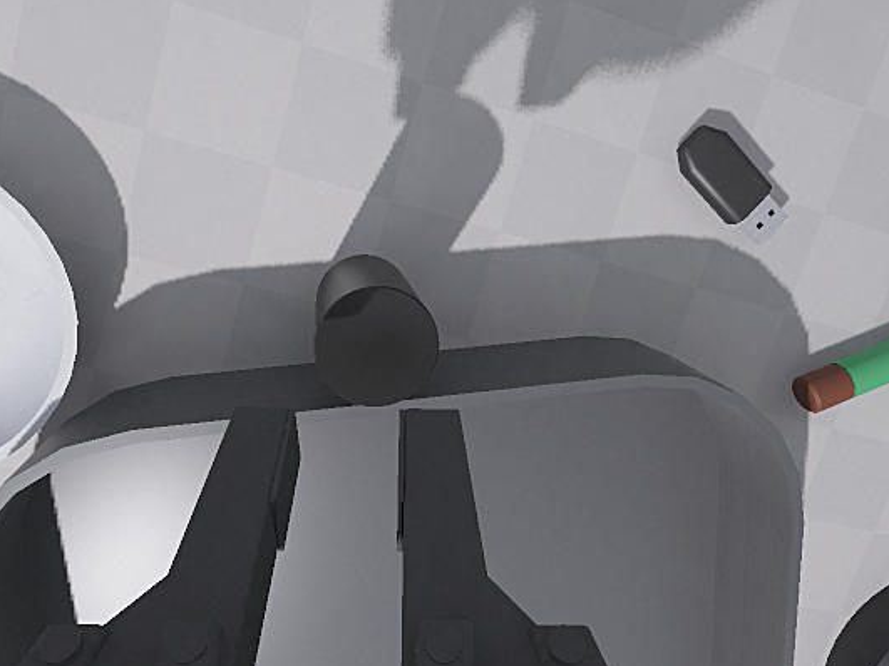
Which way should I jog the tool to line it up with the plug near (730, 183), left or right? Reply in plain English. In this image, the plug near (730, 183) sits on the gripper's right.
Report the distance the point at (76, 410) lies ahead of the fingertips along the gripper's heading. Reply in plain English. For the fingertips to be even with the point at (76, 410), the arm must advance 52mm.
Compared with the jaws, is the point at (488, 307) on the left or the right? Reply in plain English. The side of the gripper that the point at (488, 307) is on is the right.
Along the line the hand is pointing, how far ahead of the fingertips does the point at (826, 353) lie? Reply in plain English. To be level with the point at (826, 353), the gripper must still advance 86mm.
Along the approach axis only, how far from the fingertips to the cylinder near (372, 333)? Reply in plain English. Along where the gripper points, the separation between its tips and the cylinder near (372, 333) is 30mm.
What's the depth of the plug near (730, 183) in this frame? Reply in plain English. The plug near (730, 183) has a depth from the camera of 192mm.
